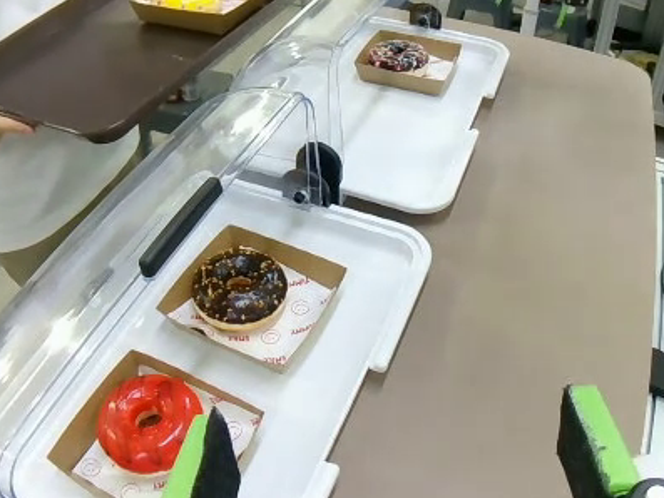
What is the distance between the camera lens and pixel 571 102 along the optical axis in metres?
0.877

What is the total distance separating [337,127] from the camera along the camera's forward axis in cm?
69.5

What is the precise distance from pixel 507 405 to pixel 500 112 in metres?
0.477

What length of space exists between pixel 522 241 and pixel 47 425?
0.534 m

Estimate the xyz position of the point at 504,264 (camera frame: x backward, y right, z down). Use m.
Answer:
(-0.646, 0.188, 0.018)

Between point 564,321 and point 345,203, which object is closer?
point 564,321

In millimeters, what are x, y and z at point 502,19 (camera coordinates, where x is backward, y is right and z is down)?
(-2403, 730, -984)

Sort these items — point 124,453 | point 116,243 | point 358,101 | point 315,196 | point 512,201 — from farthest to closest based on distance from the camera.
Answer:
1. point 358,101
2. point 512,201
3. point 315,196
4. point 124,453
5. point 116,243

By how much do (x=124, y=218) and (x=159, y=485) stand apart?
0.214m

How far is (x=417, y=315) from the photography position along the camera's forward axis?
0.600m

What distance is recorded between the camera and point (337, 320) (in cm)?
58.5

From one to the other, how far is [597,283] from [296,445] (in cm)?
37.3

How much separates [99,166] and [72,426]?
45.3 centimetres

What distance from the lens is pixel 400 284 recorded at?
61.5cm

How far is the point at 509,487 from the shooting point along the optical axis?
0.473m

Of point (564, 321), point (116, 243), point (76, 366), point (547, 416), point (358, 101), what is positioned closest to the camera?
point (76, 366)

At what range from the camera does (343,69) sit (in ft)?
2.999

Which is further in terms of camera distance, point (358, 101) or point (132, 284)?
point (358, 101)

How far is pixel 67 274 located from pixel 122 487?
0.191 meters

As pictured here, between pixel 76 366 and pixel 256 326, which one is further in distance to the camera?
pixel 256 326

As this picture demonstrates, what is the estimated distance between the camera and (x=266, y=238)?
0.624 m

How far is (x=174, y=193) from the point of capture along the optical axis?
1.453 feet

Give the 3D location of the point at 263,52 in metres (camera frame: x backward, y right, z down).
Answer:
(-0.600, -0.071, -0.202)
